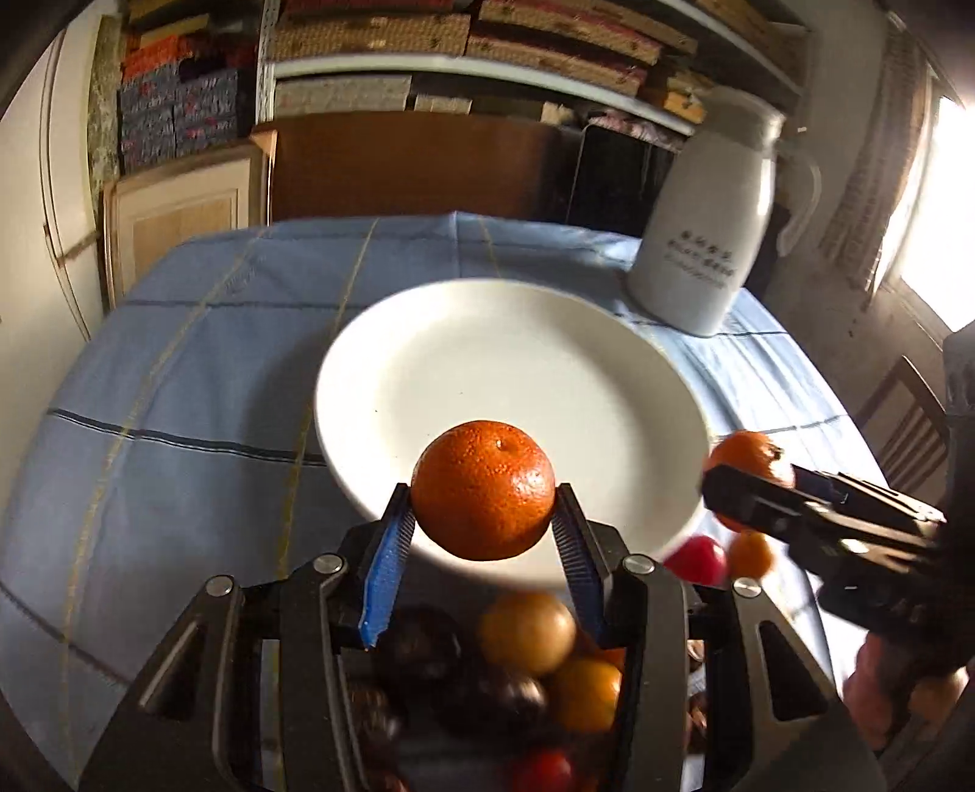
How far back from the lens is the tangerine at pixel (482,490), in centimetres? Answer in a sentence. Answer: Its depth is about 10.0 cm.
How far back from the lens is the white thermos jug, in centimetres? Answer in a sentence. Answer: Its depth is about 31.4 cm.
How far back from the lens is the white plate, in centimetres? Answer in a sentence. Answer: Its depth is about 27.7 cm.
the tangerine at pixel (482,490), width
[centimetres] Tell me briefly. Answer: Somewhere near 4.3 cm.
